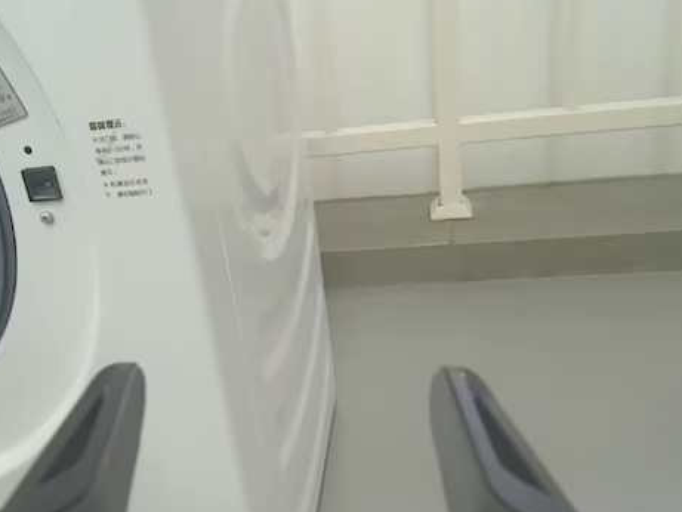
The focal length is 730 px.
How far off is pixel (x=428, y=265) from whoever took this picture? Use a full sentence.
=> The z-distance from the camera to pixel (x=428, y=265) is 4.3 feet.
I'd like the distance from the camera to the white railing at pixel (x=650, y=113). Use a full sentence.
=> Relative to the camera, the white railing at pixel (x=650, y=113) sits at a depth of 4.3 feet.
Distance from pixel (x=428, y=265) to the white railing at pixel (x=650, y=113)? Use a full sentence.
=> The distance separating the white railing at pixel (x=650, y=113) and pixel (x=428, y=265) is roughly 1.5 feet.
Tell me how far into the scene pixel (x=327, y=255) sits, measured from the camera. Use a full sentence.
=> The depth of pixel (x=327, y=255) is 4.3 feet.
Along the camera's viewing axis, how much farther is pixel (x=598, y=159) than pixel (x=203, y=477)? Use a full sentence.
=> The front-to-back separation from pixel (x=203, y=477) back to pixel (x=598, y=159) is 3.2 feet.
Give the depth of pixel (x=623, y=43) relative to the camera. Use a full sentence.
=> The image puts pixel (x=623, y=43) at a depth of 4.3 feet.
